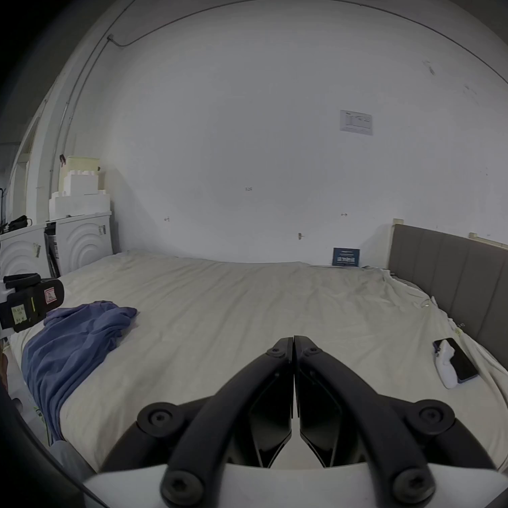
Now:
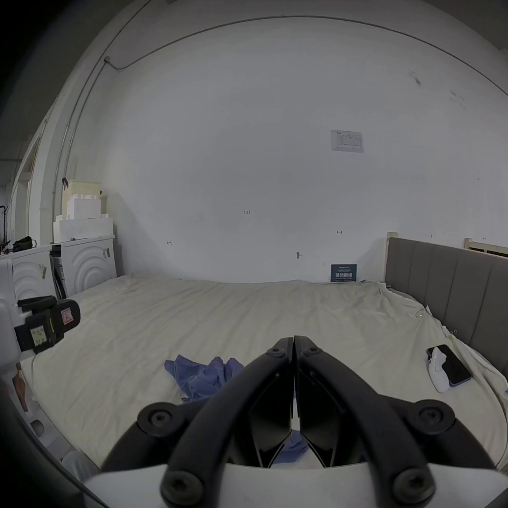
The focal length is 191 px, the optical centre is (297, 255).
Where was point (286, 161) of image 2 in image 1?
[293, 139]
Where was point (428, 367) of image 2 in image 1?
[435, 361]
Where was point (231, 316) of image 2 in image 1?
[228, 296]
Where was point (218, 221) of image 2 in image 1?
[218, 198]
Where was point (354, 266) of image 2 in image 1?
[357, 251]
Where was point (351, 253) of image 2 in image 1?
[354, 237]
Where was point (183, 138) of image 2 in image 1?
[186, 112]
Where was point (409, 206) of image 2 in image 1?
[417, 194]
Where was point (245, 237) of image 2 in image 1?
[245, 215]
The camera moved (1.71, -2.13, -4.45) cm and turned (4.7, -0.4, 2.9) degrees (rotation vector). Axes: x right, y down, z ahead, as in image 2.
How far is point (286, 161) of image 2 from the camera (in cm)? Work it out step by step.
In image 1: (293, 139)
Lens distortion: too large to triangulate
Depth ≈ 115.3 cm
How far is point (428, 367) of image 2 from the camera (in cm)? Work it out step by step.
In image 1: (435, 361)
Lens distortion: too large to triangulate
Depth ≈ 38.2 cm
